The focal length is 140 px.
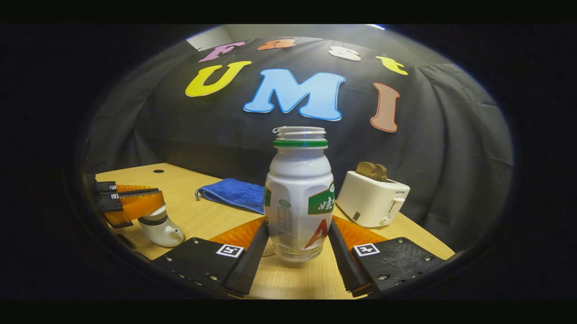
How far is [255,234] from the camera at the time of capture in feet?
0.33

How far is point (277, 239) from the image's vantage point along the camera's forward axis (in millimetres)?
116

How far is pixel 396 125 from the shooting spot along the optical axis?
38.4 centimetres

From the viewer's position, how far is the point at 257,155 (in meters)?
0.51

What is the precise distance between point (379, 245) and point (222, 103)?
2.160 ft

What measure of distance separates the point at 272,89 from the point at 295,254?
0.55 m

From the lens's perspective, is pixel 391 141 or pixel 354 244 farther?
pixel 391 141

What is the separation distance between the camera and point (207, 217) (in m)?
0.23

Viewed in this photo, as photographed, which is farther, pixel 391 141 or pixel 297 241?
pixel 391 141

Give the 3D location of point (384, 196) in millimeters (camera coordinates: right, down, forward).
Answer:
(226, 65, 256)

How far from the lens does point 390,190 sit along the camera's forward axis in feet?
0.82

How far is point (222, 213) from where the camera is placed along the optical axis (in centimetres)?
26.9

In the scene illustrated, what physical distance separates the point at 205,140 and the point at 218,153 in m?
0.10

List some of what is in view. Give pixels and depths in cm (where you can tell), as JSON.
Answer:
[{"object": "white toaster", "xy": [372, 199], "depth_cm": 27.1}, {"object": "teapot", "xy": [159, 228]}, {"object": "water bottle", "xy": [299, 198]}]

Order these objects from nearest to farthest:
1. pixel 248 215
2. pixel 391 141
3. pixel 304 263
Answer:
pixel 304 263, pixel 248 215, pixel 391 141

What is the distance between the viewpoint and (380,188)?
0.838ft

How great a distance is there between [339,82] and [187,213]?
666 millimetres

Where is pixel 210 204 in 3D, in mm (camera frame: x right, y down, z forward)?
(-195, 91, 290)
